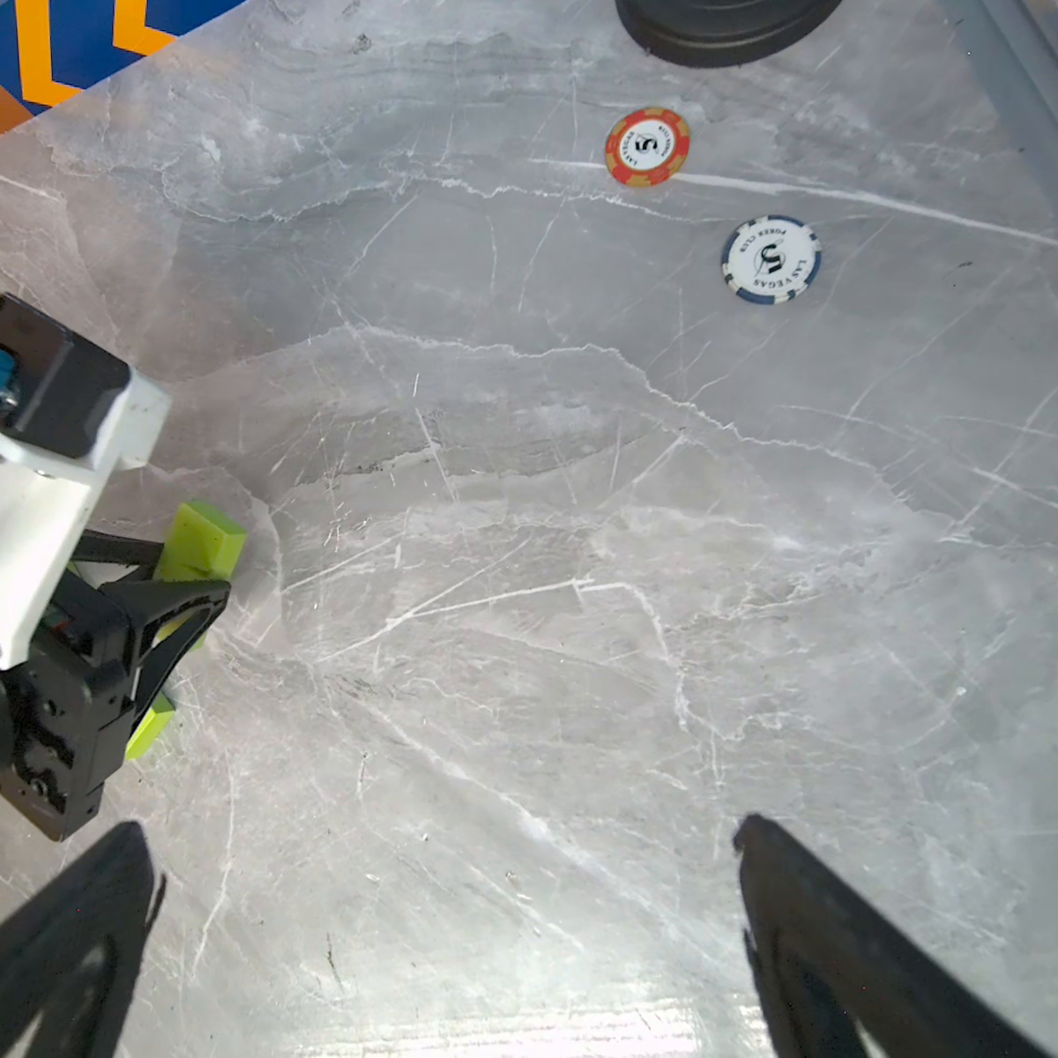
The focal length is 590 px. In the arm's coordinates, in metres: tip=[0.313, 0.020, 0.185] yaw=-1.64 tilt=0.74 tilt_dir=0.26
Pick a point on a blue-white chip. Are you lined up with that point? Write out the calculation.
Blue-white chip: pixel (768, 259)
Spot straight below the gripper: (561, 735)
Offset right in the image: about 0.101 m
Offset up in the image: about 0.196 m
Image right, in the arm's axes = (cos(yaw), sin(yaw)) = (cos(-1.64), sin(-1.64)) = (-0.069, -0.998)
Image up, in the arm's axes = (-sin(yaw), cos(yaw)) = (0.998, -0.069)
Move = offset right * image right + offset up * image up = 0.101 * (-0.069, -0.998) + 0.196 * (0.998, -0.069) = (0.189, -0.114) m
Goal = tip + move = (0.313, 0.020) + (0.189, -0.114) = (0.502, -0.094) m
Length of the move = sqrt(0.189^2 + (-0.114)^2) = 0.221 m
Lined up (within 0.02 m)? 0.221 >= 0.02, so no
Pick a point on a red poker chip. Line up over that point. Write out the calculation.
Red poker chip: pixel (648, 147)
Spot straight below the gripper: (561, 735)
Offset right in the image: about 0.053 m
Offset up in the image: about 0.264 m
Image right, in the arm's axes = (cos(yaw), sin(yaw)) = (cos(-1.64), sin(-1.64)) = (-0.069, -0.998)
Image up, in the arm's axes = (-sin(yaw), cos(yaw)) = (0.998, -0.069)
Move = offset right * image right + offset up * image up = 0.053 * (-0.069, -0.998) + 0.264 * (0.998, -0.069) = (0.260, -0.071) m
Goal = tip + move = (0.313, 0.020) + (0.260, -0.071) = (0.573, -0.051) m
Length of the move = sqrt(0.260^2 + (-0.071)^2) = 0.270 m
Lined up already (within 0.02 m)? 0.270 >= 0.02, so no
